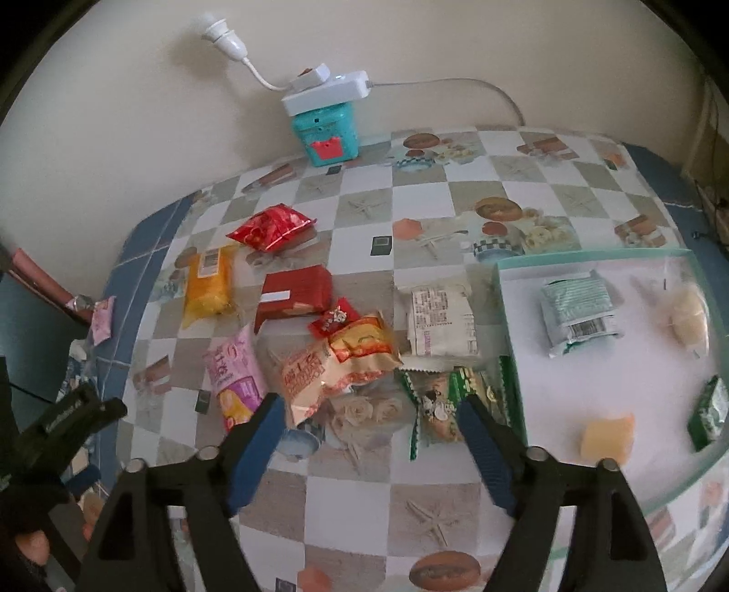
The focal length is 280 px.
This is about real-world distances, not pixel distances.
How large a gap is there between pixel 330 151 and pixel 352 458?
369 millimetres

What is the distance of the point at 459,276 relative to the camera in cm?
23.4

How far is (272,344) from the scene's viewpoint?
9.80 inches

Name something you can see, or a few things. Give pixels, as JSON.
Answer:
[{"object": "tray", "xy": [510, 328]}]

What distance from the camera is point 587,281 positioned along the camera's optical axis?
17.3cm

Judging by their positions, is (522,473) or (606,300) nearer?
(522,473)

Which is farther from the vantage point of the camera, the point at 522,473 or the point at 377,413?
the point at 377,413

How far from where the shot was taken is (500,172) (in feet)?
0.92

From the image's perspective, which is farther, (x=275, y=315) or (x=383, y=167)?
(x=383, y=167)

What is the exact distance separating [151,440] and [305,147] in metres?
0.43

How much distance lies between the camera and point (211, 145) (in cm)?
36.6

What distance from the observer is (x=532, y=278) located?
21.2cm

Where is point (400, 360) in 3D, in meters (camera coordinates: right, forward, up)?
(0.021, 0.182, -0.026)

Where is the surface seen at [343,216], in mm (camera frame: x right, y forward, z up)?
(-29, 298, 118)

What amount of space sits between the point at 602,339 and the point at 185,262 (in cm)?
51.1

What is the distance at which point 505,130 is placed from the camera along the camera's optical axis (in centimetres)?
31.1

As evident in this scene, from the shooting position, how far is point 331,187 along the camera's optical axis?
0.33 m

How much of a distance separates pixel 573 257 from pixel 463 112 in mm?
296
